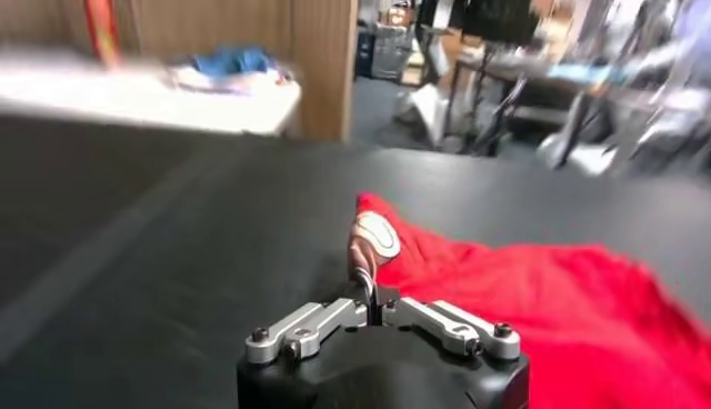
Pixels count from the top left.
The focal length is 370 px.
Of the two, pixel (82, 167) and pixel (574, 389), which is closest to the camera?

pixel (574, 389)

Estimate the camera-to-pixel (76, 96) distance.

68.7cm

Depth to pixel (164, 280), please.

27.1cm

